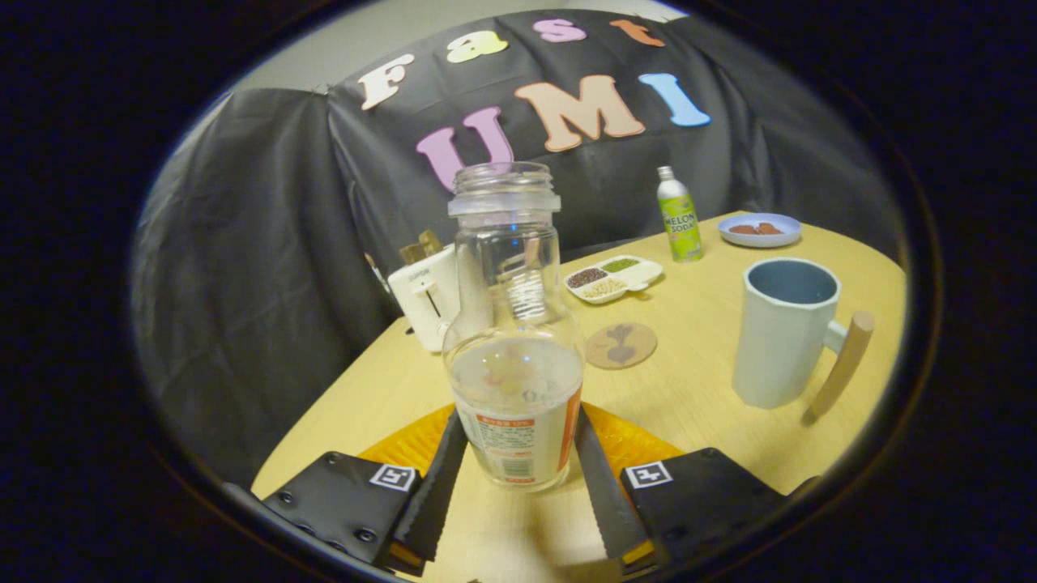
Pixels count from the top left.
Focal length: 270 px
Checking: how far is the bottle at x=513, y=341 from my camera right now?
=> The bottle at x=513, y=341 has a depth from the camera of 9.4 centimetres.
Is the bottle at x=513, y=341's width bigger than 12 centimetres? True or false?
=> false
